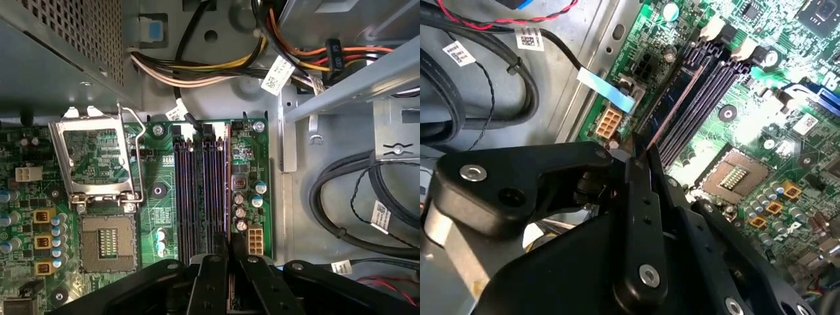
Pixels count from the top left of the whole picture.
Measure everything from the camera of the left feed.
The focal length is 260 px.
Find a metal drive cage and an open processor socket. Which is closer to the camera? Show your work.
Metal drive cage: pixel (341, 91), depth ≈ 10.7 cm
Open processor socket: pixel (105, 243), depth ≈ 18.7 cm
Compare the depths: 10.7 < 18.7
Answer: metal drive cage
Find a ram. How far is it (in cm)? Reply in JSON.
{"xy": [228, 217], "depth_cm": 17.5}
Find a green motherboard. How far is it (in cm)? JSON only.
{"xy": [157, 217], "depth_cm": 18.8}
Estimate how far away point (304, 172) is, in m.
0.201
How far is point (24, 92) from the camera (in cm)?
13.3
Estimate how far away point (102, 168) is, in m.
0.187
